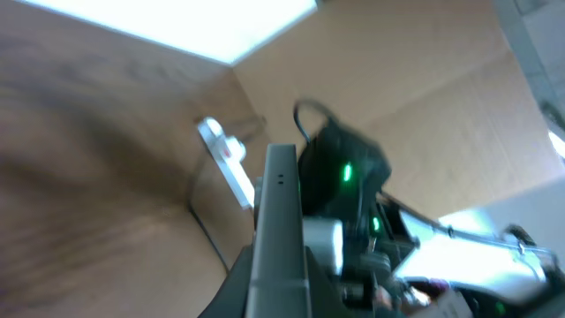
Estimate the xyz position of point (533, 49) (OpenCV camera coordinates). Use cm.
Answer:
(219.6, -97.5, 250.1)

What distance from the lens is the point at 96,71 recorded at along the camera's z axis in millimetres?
436

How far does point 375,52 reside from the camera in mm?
880

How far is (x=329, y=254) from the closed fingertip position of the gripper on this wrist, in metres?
0.054

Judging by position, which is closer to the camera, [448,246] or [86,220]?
[448,246]

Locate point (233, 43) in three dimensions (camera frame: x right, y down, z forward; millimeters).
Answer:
(-162, -367, 905)

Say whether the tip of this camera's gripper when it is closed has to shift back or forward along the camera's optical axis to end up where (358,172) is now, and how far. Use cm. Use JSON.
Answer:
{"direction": "forward", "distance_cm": 12.5}

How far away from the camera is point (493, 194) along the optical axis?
2.906 feet

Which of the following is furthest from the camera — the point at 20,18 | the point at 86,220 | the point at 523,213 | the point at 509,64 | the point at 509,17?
the point at 523,213

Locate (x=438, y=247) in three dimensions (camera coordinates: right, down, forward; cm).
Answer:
(15.6, 8.9, 28.9)

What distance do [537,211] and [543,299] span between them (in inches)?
129.14

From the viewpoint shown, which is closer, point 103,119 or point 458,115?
point 103,119

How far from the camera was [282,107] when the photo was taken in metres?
1.008

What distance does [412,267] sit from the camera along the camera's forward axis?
0.928 ft

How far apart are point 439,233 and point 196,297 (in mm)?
332

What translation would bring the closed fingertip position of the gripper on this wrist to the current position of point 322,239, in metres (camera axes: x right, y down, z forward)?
(0.020, 0.006, 0.048)

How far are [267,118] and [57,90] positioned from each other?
28.06 inches

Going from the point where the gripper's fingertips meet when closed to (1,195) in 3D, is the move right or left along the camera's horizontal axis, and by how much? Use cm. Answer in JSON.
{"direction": "left", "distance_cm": 25.8}

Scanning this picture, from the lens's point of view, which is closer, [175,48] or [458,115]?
[175,48]

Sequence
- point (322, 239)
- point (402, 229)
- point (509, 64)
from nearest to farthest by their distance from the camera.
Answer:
point (322, 239), point (402, 229), point (509, 64)

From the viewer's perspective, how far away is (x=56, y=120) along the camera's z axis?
34.0 centimetres

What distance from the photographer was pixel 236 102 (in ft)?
3.032

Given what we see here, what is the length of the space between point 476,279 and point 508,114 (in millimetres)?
724

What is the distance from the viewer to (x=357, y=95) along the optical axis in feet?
3.030

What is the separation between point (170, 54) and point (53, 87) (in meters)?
0.363

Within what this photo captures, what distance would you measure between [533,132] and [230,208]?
87.6 cm

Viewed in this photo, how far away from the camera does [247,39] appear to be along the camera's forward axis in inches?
36.83
